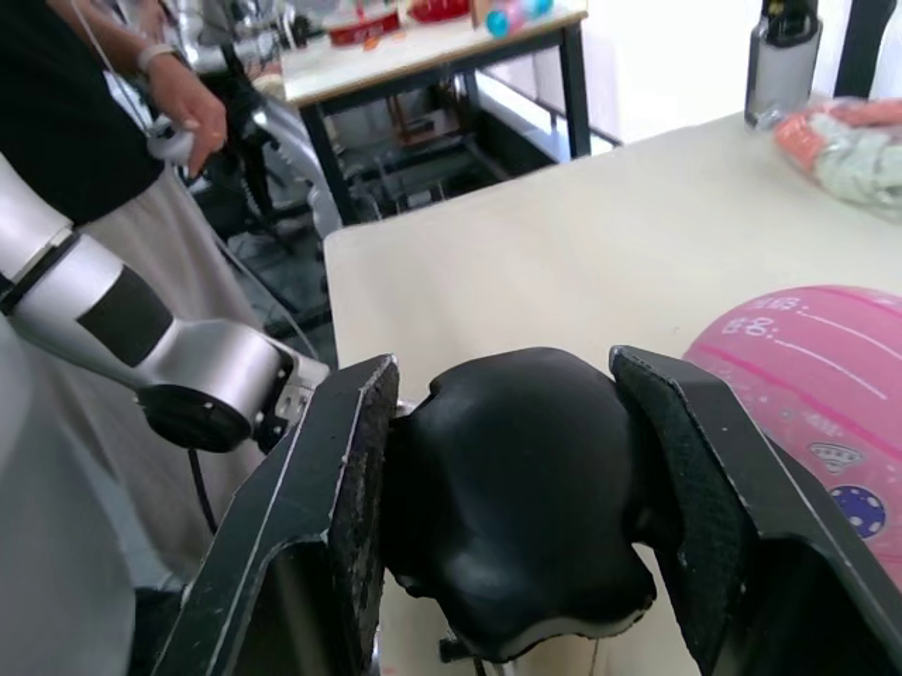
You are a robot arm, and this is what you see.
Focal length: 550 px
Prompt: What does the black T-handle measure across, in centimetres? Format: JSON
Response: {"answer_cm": 4.0}

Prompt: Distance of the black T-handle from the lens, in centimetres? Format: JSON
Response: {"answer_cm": 7.1}

